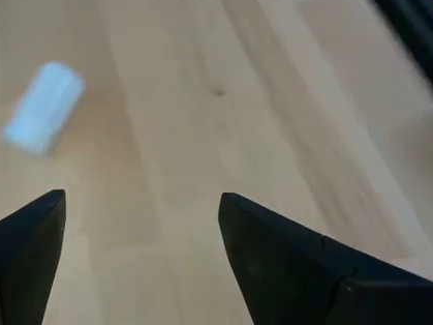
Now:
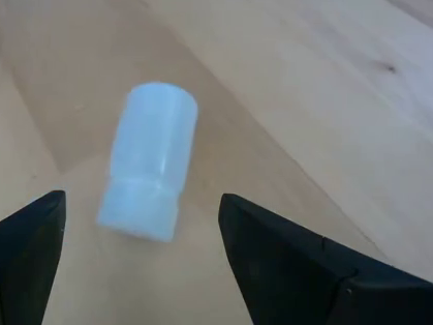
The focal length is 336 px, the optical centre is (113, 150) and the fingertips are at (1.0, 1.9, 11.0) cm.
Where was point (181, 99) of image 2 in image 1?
[69, 83]
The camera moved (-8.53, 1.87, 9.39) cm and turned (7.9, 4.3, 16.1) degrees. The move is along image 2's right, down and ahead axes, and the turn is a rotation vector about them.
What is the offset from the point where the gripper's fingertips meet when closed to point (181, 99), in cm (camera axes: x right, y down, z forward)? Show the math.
Match in image 1: (69, 83)
Lens distortion: small
Without the rotation = (69, 83) rotated by (-7.9, -4.3, -16.1) degrees = (34, 147)
Disparity in x = 34 - 181 = -147 px
Pixels from centre = 34 - 113 = -79 px
Depth = (focal length × move right - pixels from centre × move ahead) / disparity = (336 × (-8.53) - (-79) × 9.39) / (-147) = (-2866.08 - (-741.81)) / (-147) = -2124.27 / (-147) = 14.5 cm
Right of the camera = (x - centre x) × depth / focal length = (181 - 113) × 14.5 / 336 = 2.9 cm
Down from the camera = (y - centre y) × depth / focal length = (99 - 150) × 14.5 / 336 = -2.2 cm
Offset = (right, down, depth) - fingertips = (2.9, -2.2, 14.5) - (1.0, 1.9, 11.0) = (1.9, -4.1, 3.5) cm
Between the fingers? no
